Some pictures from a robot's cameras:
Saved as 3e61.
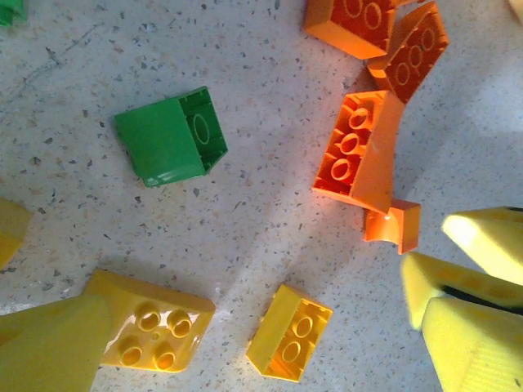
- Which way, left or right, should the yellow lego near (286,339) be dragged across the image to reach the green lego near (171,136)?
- Left.
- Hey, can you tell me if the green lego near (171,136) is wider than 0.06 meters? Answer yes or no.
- No.
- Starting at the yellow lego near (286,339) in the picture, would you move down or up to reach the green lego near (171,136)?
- Up.
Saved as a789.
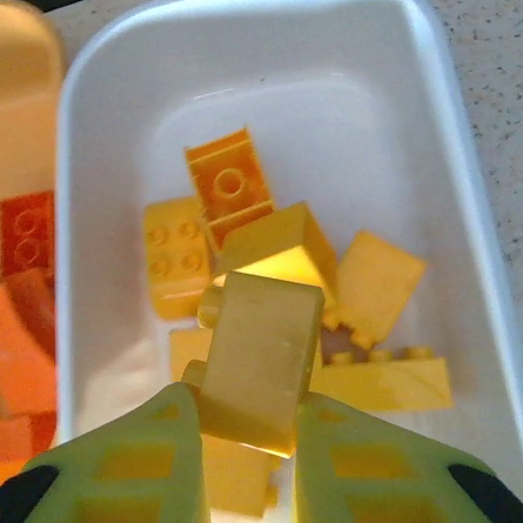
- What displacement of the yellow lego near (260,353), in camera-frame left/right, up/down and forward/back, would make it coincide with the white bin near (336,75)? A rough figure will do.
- Right 0.05 meters, up 0.11 meters and forward 0.16 meters.
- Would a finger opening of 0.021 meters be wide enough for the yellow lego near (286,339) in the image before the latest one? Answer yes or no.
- No.
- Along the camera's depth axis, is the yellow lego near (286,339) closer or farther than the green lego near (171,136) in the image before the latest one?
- Farther.
